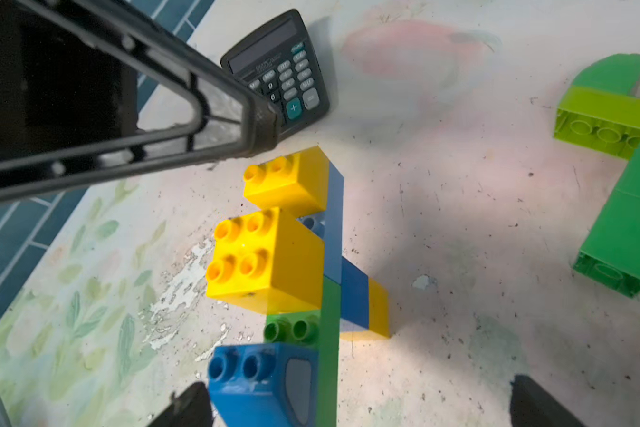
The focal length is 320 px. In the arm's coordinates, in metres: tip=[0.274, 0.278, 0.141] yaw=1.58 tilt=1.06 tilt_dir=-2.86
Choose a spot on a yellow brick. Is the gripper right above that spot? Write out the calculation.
Yellow brick: at (263, 275)
Going straight down, the gripper lands at: (445, 403)
Gap right in the picture ≈ -0.034 m
Gap up in the picture ≈ 0.036 m
Picture right, in the arm's axes = (cos(yaw), sin(yaw)) = (cos(1.58), sin(1.58)) = (-0.009, 1.000)
Picture up, in the arm's axes = (-sin(yaw), cos(yaw)) = (-1.000, -0.009)
Move = gap right * picture right + gap up * picture up = -0.034 * (-0.009, 1.000) + 0.036 * (-1.000, -0.009) = (-0.036, -0.034) m
Goal = tip + move = (0.274, 0.278) + (-0.036, -0.034) = (0.238, 0.244) m
Distance to move = sqrt((-0.036)^2 + (-0.034)^2) = 0.050 m
Lined up (within 0.02 m)? 0.050 >= 0.02, so no
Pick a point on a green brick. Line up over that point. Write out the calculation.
Green brick: at (615, 74)
Going straight down, the gripper lands at: (445, 403)
Gap right in the picture ≈ 0.139 m
Gap up in the picture ≈ 0.170 m
Picture right, in the arm's axes = (cos(yaw), sin(yaw)) = (cos(1.58), sin(1.58)) = (-0.009, 1.000)
Picture up, in the arm's axes = (-sin(yaw), cos(yaw)) = (-1.000, -0.009)
Move = gap right * picture right + gap up * picture up = 0.139 * (-0.009, 1.000) + 0.170 * (-1.000, -0.009) = (-0.171, 0.137) m
Goal = tip + move = (0.274, 0.278) + (-0.171, 0.137) = (0.103, 0.415) m
Distance to move = sqrt((-0.171)^2 + 0.137^2) = 0.219 m
Lined up before moving (within 0.02 m)? 0.219 >= 0.02, so no
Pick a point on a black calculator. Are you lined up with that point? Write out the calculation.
Black calculator: at (272, 61)
Going straight down, the gripper lands at: (445, 403)
Gap right in the picture ≈ -0.153 m
Gap up in the picture ≈ 0.342 m
Picture right, in the arm's axes = (cos(yaw), sin(yaw)) = (cos(1.58), sin(1.58)) = (-0.009, 1.000)
Picture up, in the arm's axes = (-sin(yaw), cos(yaw)) = (-1.000, -0.009)
Move = gap right * picture right + gap up * picture up = -0.153 * (-0.009, 1.000) + 0.342 * (-1.000, -0.009) = (-0.341, -0.156) m
Goal = tip + move = (0.274, 0.278) + (-0.341, -0.156) = (-0.067, 0.122) m
Distance to move = sqrt((-0.341)^2 + (-0.156)^2) = 0.375 m
Lined up (within 0.02 m)? 0.375 >= 0.02, so no
